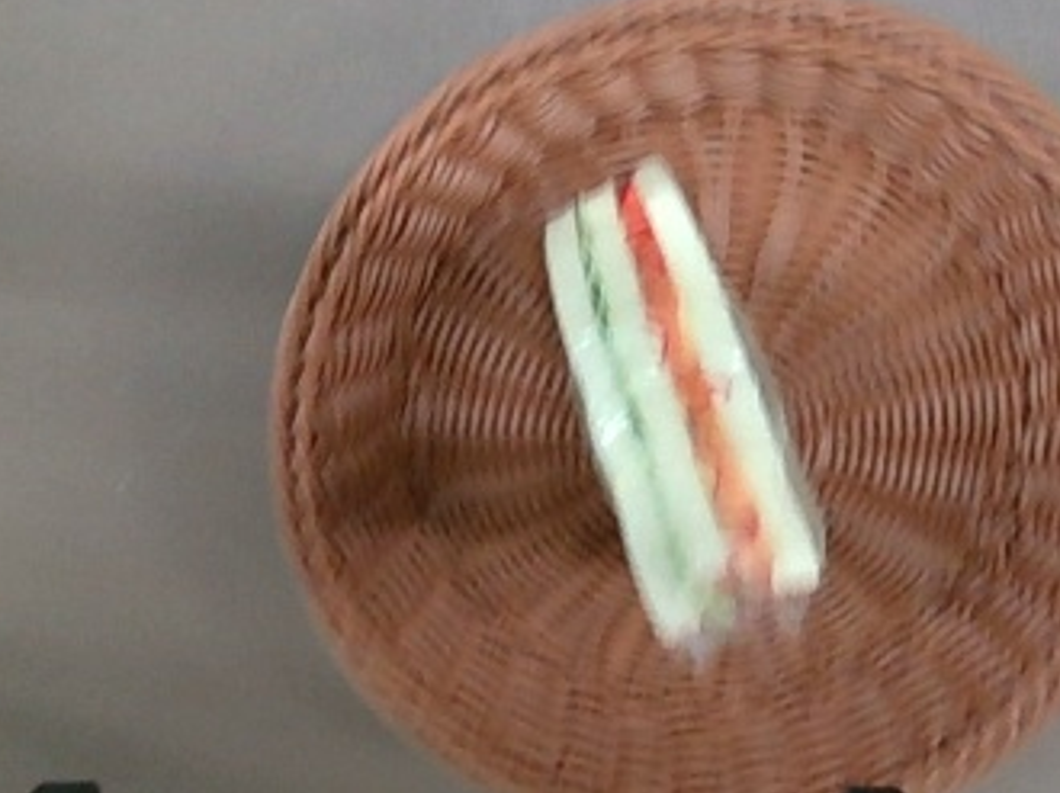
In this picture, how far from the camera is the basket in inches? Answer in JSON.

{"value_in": 17.6}

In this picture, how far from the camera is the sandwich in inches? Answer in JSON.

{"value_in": 14.0}

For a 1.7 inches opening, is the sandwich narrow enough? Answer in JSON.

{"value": false}

